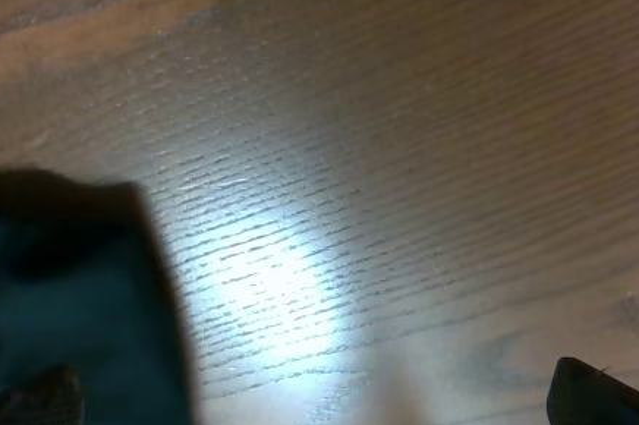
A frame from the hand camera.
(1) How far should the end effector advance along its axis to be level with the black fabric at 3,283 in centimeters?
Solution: Approximately 10.2 centimetres.
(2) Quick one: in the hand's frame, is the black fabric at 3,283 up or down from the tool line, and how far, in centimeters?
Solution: It's 3.6 centimetres down in the gripper's frame.
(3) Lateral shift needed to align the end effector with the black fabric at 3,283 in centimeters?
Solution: Probably 13.3 centimetres to the left.
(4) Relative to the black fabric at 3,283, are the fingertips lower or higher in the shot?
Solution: The fingertips are lower in the shot.
